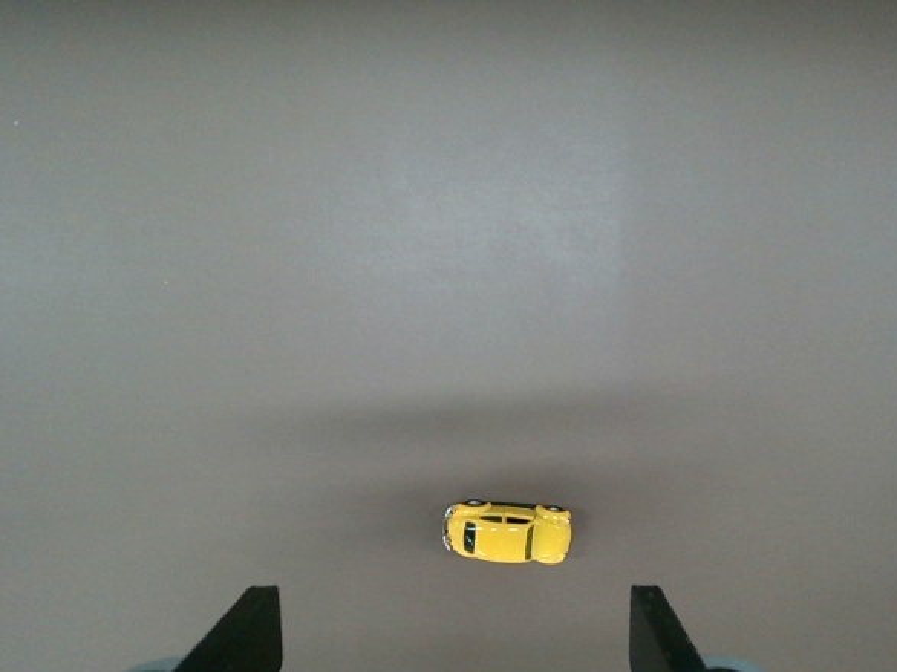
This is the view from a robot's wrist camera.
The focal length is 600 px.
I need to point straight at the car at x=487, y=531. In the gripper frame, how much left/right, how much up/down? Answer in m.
0.004 m right, 0.094 m down.

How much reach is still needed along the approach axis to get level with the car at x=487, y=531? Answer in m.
0.312 m.

